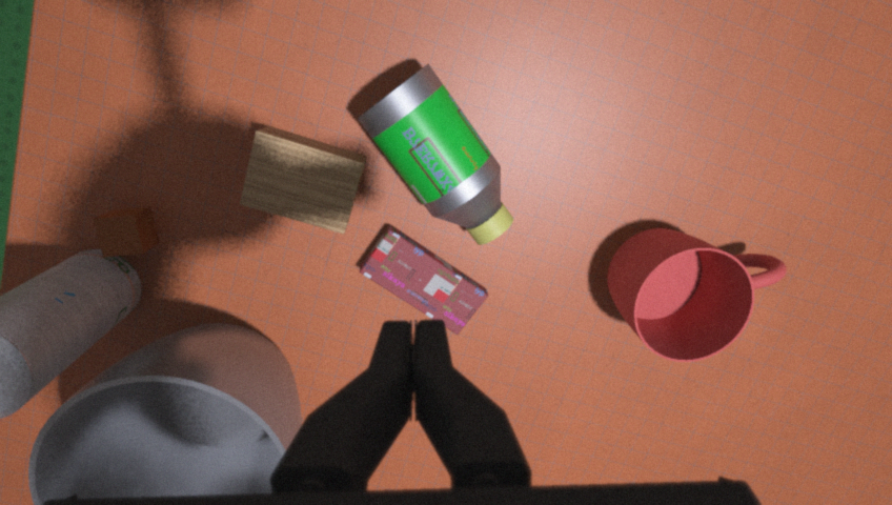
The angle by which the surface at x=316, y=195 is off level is 0°.
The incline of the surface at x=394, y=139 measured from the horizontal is 34°.
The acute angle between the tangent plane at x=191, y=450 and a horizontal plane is 73°.
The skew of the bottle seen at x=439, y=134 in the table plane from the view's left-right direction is 54°.
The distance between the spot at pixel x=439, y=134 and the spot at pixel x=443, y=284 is 12 cm.
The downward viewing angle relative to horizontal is 72°.
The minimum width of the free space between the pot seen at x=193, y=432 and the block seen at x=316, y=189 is 9 cm.
